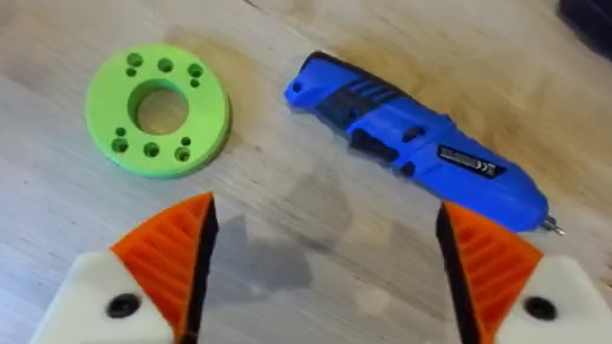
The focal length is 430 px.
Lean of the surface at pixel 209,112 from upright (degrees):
89 deg
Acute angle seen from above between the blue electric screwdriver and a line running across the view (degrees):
30 deg
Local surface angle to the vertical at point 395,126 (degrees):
73 deg
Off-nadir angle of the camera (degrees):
13 deg
